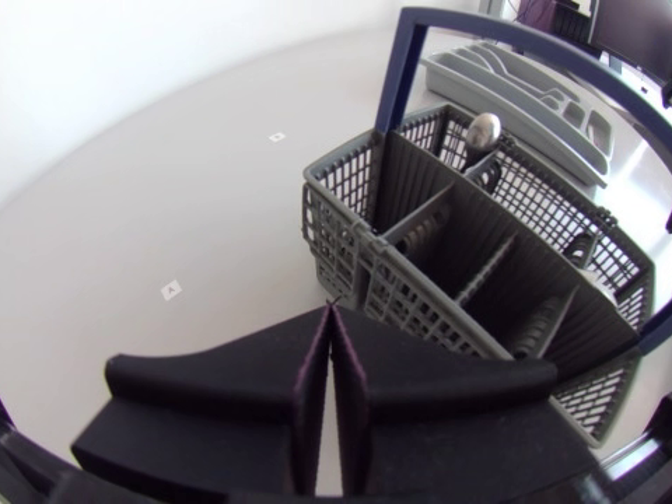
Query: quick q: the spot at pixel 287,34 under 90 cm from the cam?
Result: Yes.
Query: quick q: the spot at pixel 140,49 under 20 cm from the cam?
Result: No.
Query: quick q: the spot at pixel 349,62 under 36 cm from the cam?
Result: No.
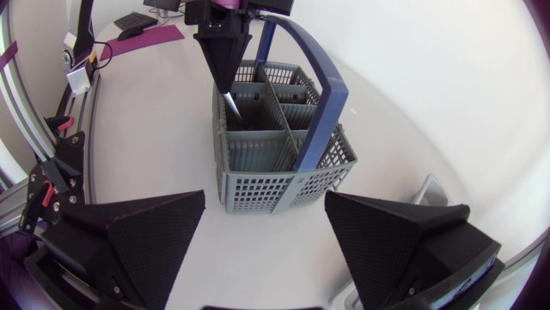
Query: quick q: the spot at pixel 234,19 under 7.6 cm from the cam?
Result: No.
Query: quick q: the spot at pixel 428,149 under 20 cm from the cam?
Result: No.
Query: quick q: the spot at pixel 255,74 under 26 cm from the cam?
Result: No.
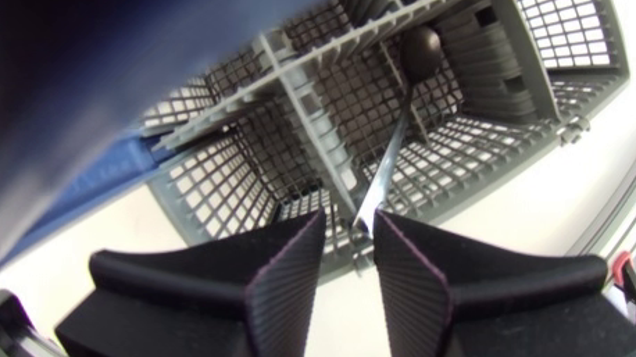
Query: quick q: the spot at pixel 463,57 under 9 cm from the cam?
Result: No.
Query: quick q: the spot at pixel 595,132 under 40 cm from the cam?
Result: Yes.
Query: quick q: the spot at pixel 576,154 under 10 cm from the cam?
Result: No.
